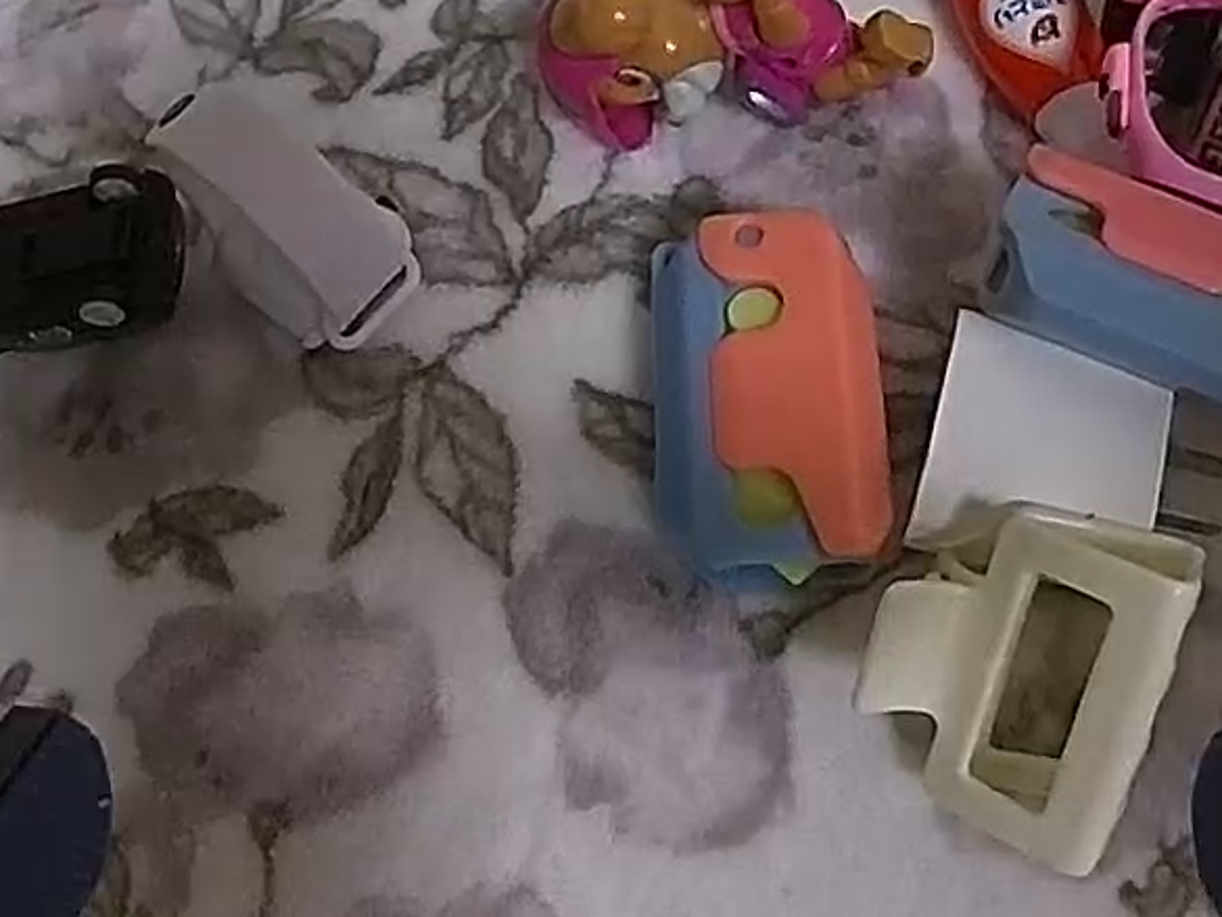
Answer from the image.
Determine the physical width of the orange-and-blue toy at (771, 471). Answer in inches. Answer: 1.6in
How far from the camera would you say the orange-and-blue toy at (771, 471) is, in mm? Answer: 222mm
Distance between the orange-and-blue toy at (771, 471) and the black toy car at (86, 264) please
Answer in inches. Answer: 5.8in
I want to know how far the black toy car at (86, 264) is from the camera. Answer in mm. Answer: 250mm
